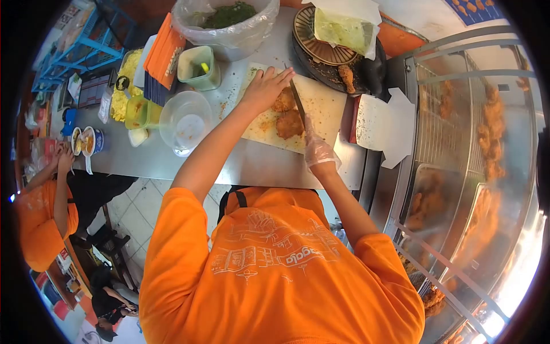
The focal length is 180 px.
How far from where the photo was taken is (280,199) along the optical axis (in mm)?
513

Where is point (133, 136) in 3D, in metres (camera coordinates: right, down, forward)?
(-0.507, -0.125, 0.439)

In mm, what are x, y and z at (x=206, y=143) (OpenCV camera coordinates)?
(-149, -59, 326)

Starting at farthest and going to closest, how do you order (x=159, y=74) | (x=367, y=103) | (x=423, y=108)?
(x=367, y=103) > (x=423, y=108) > (x=159, y=74)

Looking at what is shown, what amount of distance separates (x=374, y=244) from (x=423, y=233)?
0.322m

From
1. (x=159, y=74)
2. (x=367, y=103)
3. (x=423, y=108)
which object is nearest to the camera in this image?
(x=159, y=74)

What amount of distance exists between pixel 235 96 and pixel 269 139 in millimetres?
176

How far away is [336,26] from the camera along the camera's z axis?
400mm

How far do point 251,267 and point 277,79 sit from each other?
0.445 meters

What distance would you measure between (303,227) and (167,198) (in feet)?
0.931

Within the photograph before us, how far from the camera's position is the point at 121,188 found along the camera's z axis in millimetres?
1049

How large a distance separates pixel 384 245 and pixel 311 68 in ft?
1.721

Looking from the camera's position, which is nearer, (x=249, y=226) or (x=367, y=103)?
(x=249, y=226)

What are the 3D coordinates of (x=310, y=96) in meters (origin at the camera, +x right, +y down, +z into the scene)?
(0.092, -0.246, 0.525)

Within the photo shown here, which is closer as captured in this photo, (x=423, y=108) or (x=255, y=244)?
(x=255, y=244)

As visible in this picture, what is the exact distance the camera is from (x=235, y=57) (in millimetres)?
476

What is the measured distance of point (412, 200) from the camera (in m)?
0.436

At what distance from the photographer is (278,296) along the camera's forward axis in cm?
18.3

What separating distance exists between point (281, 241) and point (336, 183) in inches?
8.12

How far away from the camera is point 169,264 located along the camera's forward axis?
0.179 meters

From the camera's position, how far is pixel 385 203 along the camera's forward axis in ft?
1.760

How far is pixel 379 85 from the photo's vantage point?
0.469 meters

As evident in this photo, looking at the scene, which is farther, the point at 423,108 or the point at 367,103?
the point at 367,103
